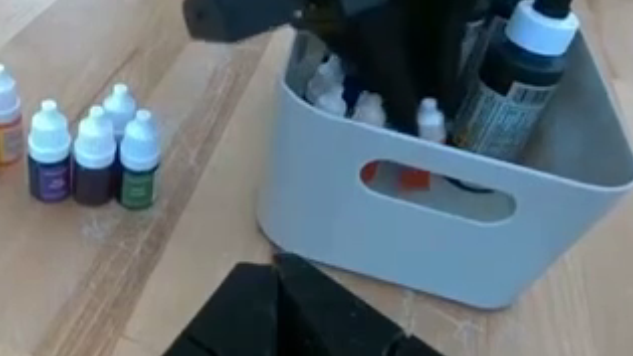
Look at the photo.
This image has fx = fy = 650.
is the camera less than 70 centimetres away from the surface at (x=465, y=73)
Yes
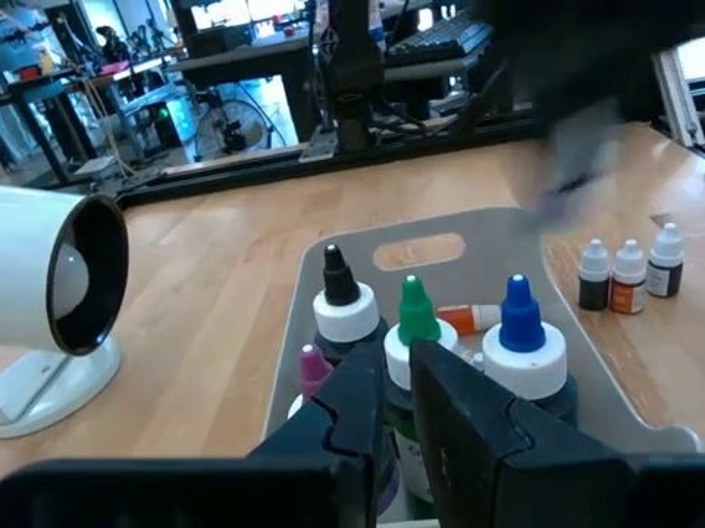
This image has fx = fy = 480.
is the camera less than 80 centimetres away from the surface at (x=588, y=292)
Yes
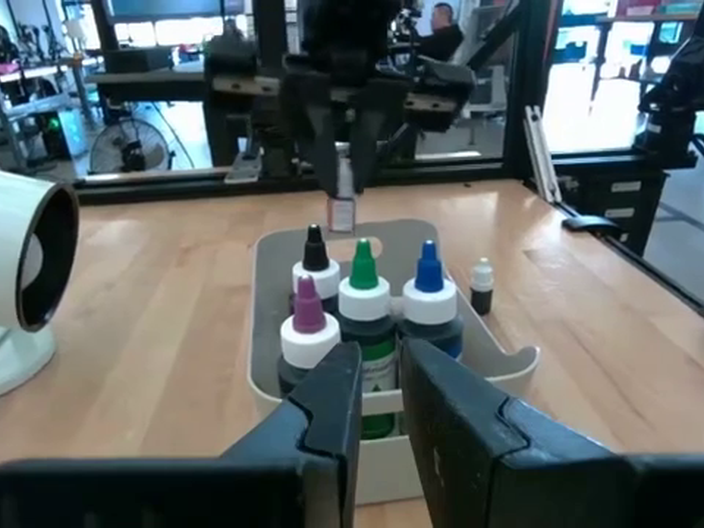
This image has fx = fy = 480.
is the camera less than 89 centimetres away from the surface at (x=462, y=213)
Yes
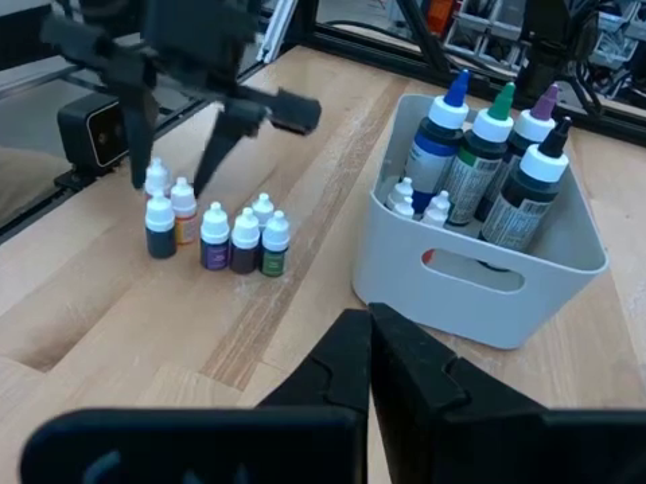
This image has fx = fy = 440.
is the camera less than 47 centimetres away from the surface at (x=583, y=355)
Yes
